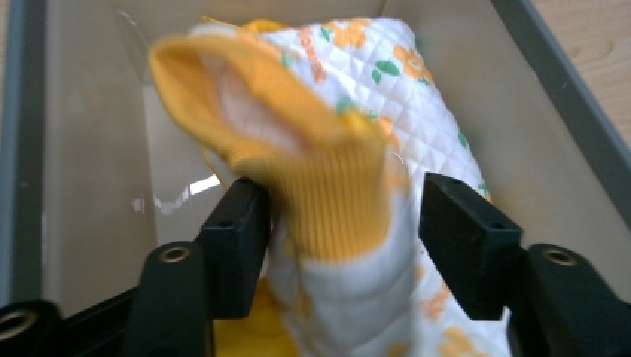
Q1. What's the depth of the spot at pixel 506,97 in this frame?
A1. about 151 mm

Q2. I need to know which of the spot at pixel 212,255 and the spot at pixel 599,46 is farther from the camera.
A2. the spot at pixel 599,46

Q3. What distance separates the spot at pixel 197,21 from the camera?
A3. about 194 mm

